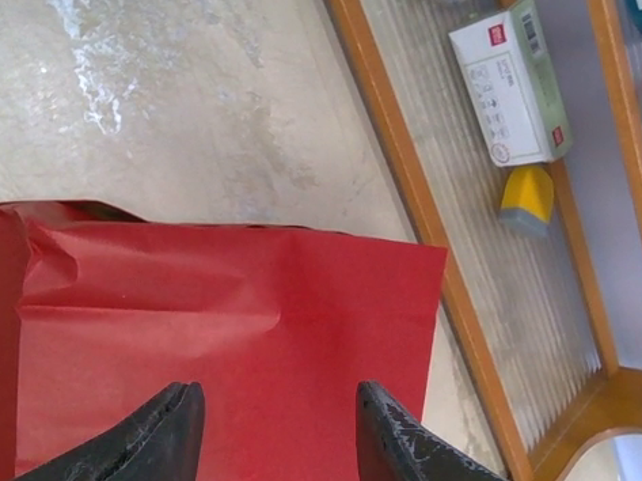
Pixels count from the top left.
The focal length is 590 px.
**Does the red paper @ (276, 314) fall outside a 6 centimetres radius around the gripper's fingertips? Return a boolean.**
True

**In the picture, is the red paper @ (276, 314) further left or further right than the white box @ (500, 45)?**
left

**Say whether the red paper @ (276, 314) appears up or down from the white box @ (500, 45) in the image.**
down

